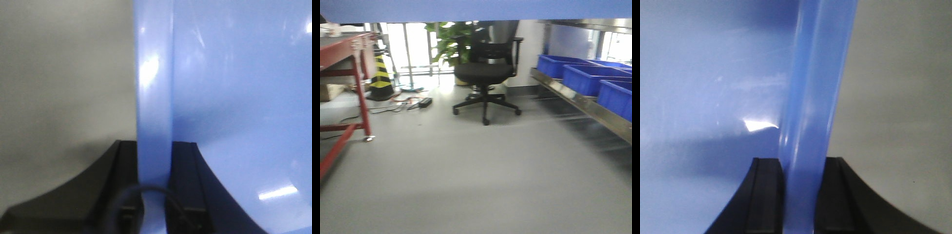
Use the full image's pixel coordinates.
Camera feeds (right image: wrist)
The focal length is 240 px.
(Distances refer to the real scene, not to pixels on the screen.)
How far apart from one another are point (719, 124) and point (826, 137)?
0.079 metres

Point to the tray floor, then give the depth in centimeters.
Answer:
(708, 97), 14.5 centimeters

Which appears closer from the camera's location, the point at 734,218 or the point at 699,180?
the point at 734,218

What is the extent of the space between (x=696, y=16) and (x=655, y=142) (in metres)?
0.079

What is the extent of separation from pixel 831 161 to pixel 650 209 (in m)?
0.127

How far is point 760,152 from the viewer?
15.0 cm

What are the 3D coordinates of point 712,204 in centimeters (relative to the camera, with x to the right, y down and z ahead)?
(-5.3, 6.1, 15.5)

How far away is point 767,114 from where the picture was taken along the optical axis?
146 millimetres

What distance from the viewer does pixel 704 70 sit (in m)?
0.143

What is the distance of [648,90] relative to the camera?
0.145 metres

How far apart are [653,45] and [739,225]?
0.402 ft

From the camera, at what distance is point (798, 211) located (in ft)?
0.290

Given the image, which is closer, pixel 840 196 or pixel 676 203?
pixel 840 196

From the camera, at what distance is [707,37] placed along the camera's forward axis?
0.461 ft

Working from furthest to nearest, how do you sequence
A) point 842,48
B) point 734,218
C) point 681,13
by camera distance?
point 681,13 > point 842,48 > point 734,218

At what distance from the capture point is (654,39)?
0.464 ft

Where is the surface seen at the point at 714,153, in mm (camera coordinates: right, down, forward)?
(-50, 28, 150)

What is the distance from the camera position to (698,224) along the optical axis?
6.20 inches
